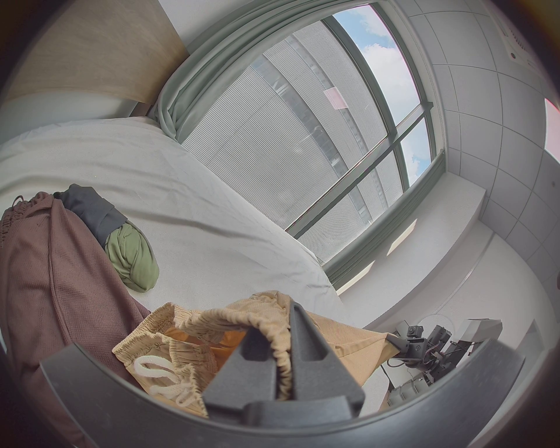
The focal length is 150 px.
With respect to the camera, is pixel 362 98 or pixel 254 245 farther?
pixel 362 98

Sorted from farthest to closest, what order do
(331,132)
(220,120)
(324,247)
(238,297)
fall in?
(324,247) > (331,132) > (220,120) > (238,297)

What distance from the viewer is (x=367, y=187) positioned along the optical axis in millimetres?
1529

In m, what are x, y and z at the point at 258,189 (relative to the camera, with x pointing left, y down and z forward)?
(0.190, -0.303, 1.312)

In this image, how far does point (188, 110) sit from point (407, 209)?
263.3 centimetres

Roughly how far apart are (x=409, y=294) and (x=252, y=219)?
2066mm

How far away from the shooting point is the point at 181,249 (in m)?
0.348

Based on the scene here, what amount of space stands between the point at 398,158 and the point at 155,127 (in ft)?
7.807

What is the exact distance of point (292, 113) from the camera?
41.02 inches

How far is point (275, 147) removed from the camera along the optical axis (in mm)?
1160

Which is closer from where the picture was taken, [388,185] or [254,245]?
[254,245]

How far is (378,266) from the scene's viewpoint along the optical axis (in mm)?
1835

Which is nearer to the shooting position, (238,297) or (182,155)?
(238,297)

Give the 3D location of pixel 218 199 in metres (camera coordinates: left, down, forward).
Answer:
(0.321, -0.129, 0.751)

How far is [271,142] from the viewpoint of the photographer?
113.0 centimetres

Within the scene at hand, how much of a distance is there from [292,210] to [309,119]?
87.2 cm

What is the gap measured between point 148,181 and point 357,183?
160.6cm

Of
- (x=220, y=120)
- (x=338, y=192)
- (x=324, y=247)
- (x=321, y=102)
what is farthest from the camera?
(x=324, y=247)

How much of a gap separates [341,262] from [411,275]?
94.6 centimetres

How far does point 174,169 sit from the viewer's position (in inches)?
22.71

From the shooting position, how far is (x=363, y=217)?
1.742 m

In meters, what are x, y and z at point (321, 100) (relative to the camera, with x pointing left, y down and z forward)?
(-0.346, -1.042, 1.029)

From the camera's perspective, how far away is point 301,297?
0.683m
